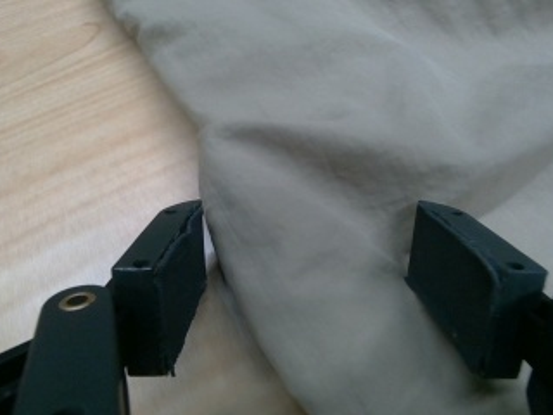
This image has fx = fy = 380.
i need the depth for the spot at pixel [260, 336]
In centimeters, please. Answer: It's about 8.6cm away.
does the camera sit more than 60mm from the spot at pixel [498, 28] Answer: yes
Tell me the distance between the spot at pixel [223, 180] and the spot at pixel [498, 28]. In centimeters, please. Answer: I get 12.2cm.
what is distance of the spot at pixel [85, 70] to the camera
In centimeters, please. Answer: 14.5cm.
